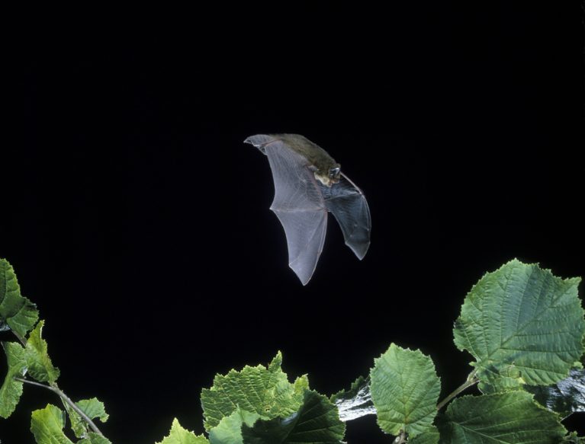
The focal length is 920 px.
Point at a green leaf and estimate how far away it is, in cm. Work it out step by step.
Position in the image: (252, 393)
Edges: (201, 402), (307, 383)
Size in pixels = sqrt((307 - 201)^2 + (402 - 383)^2) = 108 px
Real size: about 5.9 cm
Depth = focal length * real size / size in pixels = 920 * 5.9 / 108 = 50.3 cm
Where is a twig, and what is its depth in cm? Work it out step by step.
Position in the image: (67, 401)
Edges: (14, 377), (103, 434)
Size in pixels = sqrt((103 - 14)^2 + (434 - 377)^2) = 106 px
Real size: about 6.1 cm
Depth = focal length * real size / size in pixels = 920 * 6.1 / 106 = 52.9 cm
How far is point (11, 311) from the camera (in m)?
0.532
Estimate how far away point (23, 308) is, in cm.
53.2
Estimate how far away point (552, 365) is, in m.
0.498
